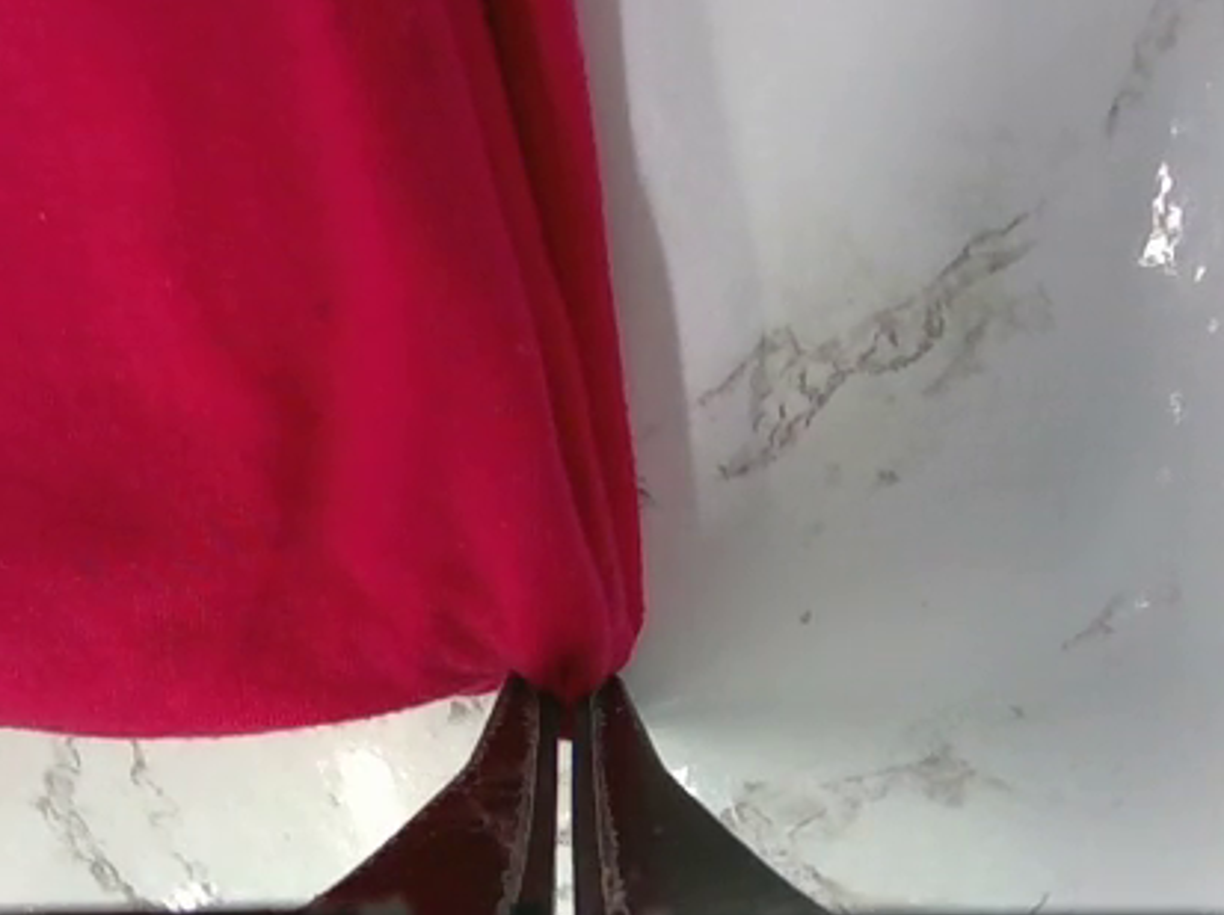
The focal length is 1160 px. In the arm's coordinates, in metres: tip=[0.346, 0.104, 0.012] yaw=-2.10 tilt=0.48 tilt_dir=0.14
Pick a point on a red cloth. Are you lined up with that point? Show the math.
Red cloth: pixel (131, 330)
Going straight down, the gripper lands at: (569, 700)
Error right in the picture ~ -0.053 m
Error up in the picture ~ 0.045 m
Picture right, in the arm's axes = (cos(yaw), sin(yaw)) = (cos(-2.10), sin(-2.10)) = (-0.505, -0.863)
Picture up, in the arm's axes = (-sin(yaw), cos(yaw)) = (0.863, -0.505)
Move = error right * picture right + error up * picture up = -0.053 * (-0.505, -0.863) + 0.045 * (0.863, -0.505) = (0.066, 0.023) m
Target = tip + move = (0.346, 0.104) + (0.066, 0.023) = (0.412, 0.127) m
Length of the move = sqrt(0.066**2 + 0.023**2) = 0.070 m
Lined up (within 0.02 m)? 0.070 >= 0.02, so no
